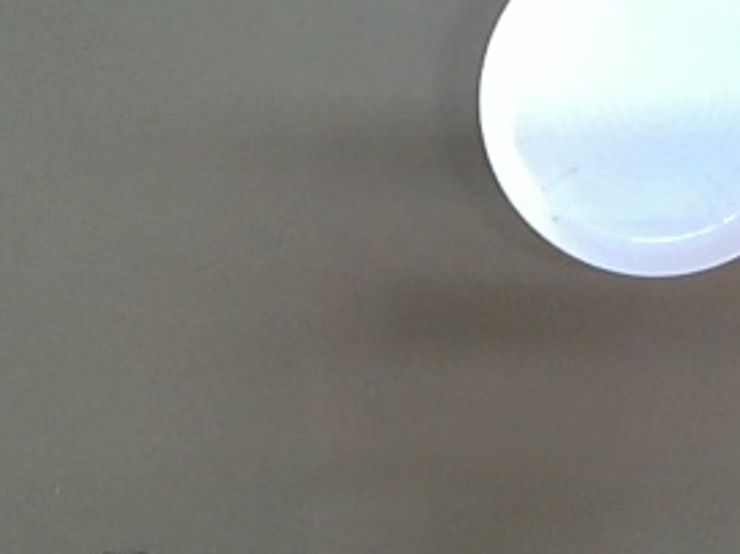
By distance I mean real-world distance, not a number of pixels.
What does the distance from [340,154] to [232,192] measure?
0.202ft

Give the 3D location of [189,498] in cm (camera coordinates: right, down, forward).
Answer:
(-10.1, 12.7, 63.4)

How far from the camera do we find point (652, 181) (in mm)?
538

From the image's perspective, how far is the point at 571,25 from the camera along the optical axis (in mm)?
517

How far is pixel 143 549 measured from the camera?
648 mm

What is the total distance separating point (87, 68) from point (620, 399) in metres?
0.338

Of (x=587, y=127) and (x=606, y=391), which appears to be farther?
(x=606, y=391)

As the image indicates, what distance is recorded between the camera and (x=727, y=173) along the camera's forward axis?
1.741ft

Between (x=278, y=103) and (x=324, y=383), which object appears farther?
(x=324, y=383)

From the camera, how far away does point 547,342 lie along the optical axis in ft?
1.897

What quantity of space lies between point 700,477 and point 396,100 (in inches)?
10.96

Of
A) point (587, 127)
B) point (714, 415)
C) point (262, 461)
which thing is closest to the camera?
point (587, 127)

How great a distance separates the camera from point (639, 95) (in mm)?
525

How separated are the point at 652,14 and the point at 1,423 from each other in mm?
427

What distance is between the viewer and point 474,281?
57.3cm

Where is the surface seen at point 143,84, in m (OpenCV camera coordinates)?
(-0.116, -0.101, 0.561)

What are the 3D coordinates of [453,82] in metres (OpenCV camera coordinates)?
(0.044, -0.102, 0.540)

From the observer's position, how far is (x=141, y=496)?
0.637m

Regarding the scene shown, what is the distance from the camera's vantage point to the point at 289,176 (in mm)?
567

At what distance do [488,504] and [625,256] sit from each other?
172mm

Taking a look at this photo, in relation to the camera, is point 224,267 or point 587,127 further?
point 224,267

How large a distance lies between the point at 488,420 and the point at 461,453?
26mm

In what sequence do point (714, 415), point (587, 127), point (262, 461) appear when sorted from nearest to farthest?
point (587, 127) → point (714, 415) → point (262, 461)
